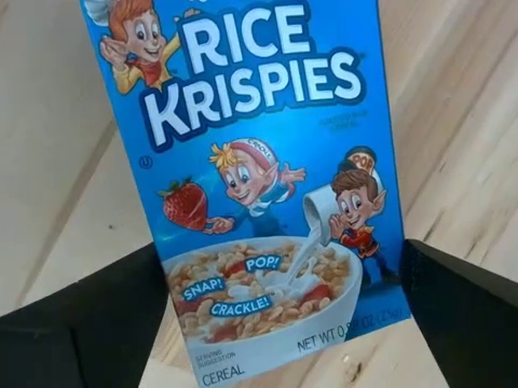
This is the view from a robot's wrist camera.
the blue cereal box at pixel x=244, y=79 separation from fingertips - 0.055 m
